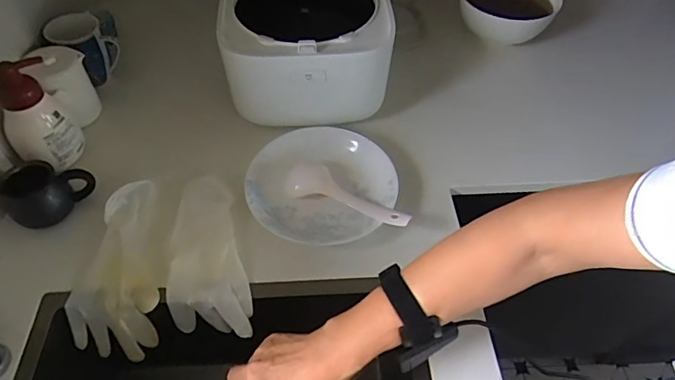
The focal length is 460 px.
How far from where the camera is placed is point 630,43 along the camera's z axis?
3.783 feet

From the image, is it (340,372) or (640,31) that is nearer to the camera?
(340,372)

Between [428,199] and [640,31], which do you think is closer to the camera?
[428,199]

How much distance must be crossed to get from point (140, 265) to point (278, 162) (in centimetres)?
22.3

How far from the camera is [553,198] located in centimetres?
38.9

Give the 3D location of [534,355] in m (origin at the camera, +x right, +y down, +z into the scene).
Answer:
(0.614, 0.516, 1.469)

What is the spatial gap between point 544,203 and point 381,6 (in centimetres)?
39.5

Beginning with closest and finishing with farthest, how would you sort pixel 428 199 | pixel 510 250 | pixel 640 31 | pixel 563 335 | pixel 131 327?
pixel 510 250 < pixel 131 327 < pixel 428 199 < pixel 640 31 < pixel 563 335

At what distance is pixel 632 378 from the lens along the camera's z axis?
1.493 meters

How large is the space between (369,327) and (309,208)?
0.813 feet

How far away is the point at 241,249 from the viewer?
607 millimetres

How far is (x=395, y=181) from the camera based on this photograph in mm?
625

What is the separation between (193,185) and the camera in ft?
2.029

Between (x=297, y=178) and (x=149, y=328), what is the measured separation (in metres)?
0.267

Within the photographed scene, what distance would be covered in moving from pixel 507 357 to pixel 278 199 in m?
1.145

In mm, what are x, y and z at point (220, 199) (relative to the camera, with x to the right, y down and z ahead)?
(-156, 12, 613)

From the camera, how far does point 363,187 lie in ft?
2.124

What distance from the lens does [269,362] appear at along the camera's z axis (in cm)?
43.1

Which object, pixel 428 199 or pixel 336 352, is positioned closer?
pixel 336 352

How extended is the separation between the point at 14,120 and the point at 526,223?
623 mm

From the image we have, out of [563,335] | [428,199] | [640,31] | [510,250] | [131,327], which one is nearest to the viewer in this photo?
[510,250]

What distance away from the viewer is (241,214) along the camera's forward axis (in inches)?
23.89

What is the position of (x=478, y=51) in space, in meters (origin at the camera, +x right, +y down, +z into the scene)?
(0.277, -0.274, 0.921)
